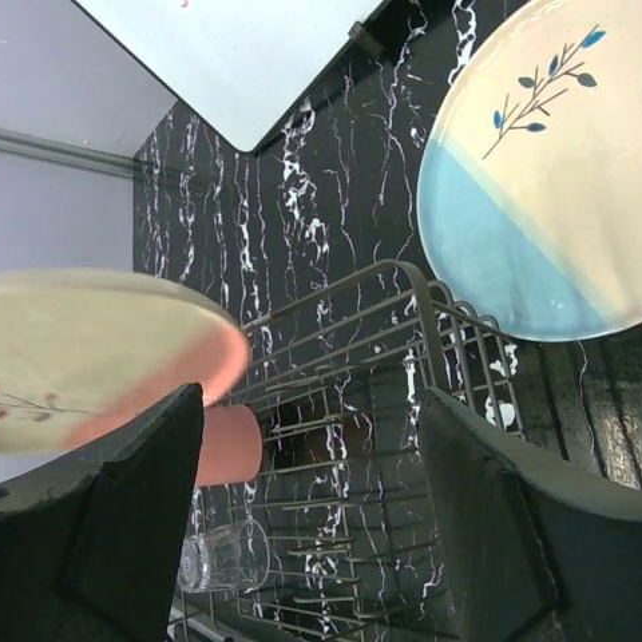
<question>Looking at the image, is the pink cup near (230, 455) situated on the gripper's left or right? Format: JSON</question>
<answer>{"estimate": "left"}</answer>
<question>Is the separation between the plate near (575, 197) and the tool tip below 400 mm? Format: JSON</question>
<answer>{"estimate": true}</answer>
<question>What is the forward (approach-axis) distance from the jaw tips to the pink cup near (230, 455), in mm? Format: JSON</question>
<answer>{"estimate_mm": 144}</answer>
